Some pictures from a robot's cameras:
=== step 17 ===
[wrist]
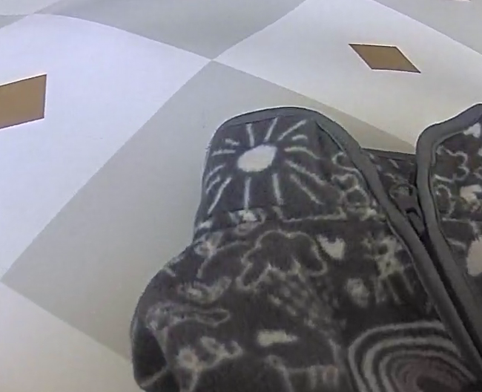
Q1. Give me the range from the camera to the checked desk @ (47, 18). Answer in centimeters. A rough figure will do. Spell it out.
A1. Thirty-nine centimetres

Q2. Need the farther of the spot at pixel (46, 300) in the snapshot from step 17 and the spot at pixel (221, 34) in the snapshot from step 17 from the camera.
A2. The spot at pixel (221, 34) in the snapshot from step 17

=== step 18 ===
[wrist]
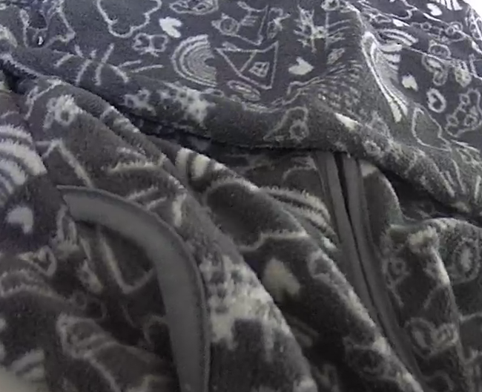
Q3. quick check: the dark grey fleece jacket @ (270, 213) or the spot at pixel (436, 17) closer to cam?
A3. The dark grey fleece jacket @ (270, 213)

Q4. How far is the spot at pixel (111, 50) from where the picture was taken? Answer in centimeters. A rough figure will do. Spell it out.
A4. Twenty-six centimetres

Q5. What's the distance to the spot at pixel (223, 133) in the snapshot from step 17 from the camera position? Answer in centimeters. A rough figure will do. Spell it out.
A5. Twenty-four centimetres

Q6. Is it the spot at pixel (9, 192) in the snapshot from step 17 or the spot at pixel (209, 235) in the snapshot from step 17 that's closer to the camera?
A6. The spot at pixel (209, 235) in the snapshot from step 17

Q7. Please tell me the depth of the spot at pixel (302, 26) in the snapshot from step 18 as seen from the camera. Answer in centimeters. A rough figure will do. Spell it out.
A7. Twenty-nine centimetres

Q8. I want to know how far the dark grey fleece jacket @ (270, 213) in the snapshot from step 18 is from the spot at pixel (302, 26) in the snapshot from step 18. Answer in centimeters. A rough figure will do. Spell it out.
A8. Seventeen centimetres

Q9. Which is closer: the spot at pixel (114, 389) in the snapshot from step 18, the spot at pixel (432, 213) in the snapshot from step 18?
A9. The spot at pixel (114, 389) in the snapshot from step 18

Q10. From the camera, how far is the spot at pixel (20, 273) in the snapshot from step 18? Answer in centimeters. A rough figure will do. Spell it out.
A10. Fourteen centimetres

